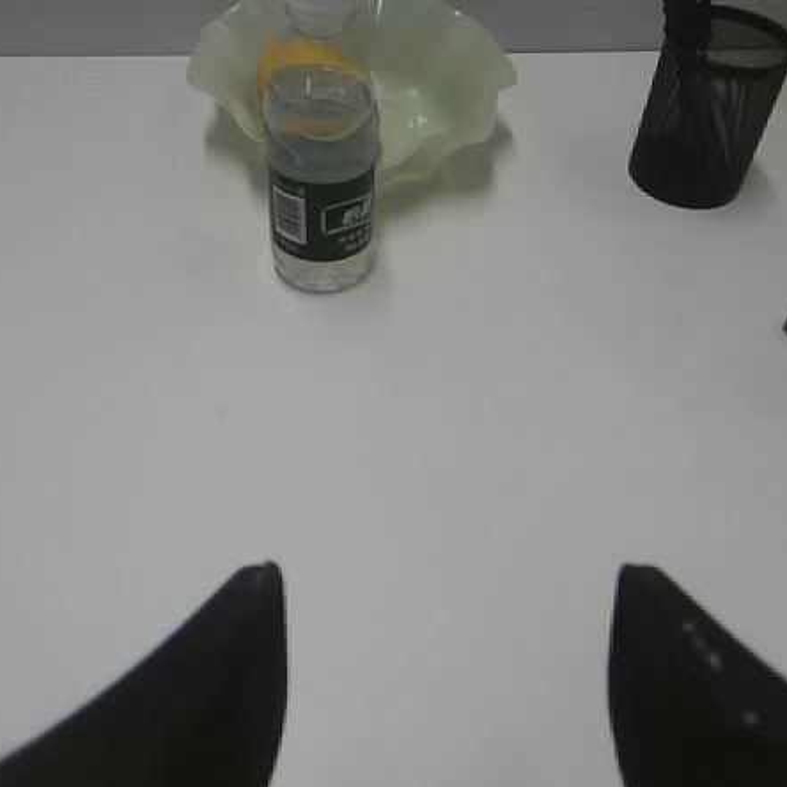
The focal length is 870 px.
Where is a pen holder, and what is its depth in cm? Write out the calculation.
Location: (693, 116)
Edges: (653, 83), (762, 129)
Apparent size = sqrt((762 - 653)^2 + (129 - 83)^2) = 118 px
Real size: about 7.4 cm
Distance from the camera = focal length * real size / apparent size = 870 * 7.4 / 118 = 54.6 cm
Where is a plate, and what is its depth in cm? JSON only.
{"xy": [445, 98], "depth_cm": 63.5}
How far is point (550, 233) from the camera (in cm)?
55.8
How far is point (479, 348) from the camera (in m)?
0.485
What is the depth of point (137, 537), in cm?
38.9
